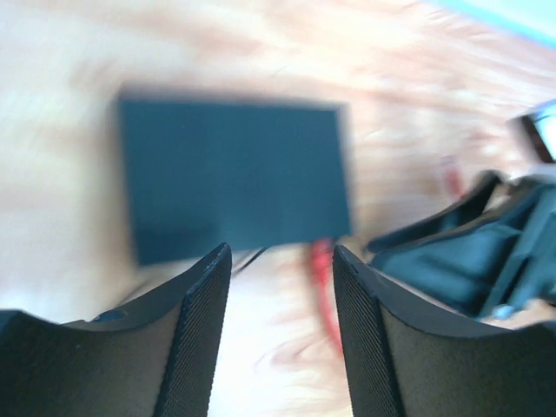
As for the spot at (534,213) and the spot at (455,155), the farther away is the spot at (455,155).
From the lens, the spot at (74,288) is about 0.186 m away.
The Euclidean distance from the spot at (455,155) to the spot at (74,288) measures 0.366 m.
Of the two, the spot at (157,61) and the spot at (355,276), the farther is the spot at (157,61).
